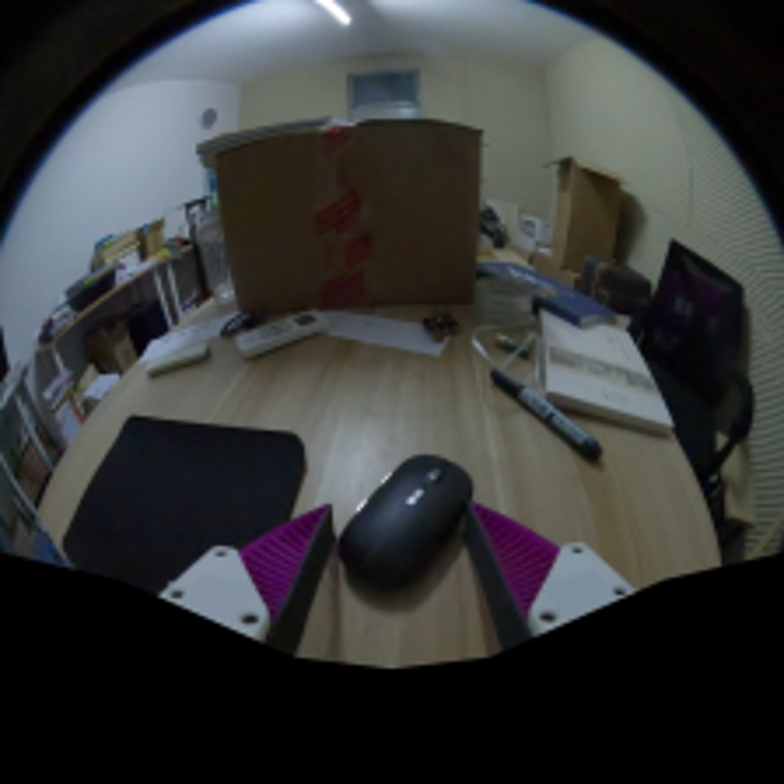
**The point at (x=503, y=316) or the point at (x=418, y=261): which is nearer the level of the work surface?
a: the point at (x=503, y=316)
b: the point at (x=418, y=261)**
a: the point at (x=503, y=316)

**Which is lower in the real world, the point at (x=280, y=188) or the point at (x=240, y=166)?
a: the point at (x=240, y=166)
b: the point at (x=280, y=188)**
b: the point at (x=280, y=188)

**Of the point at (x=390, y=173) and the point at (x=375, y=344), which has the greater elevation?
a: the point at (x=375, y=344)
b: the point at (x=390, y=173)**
b: the point at (x=390, y=173)

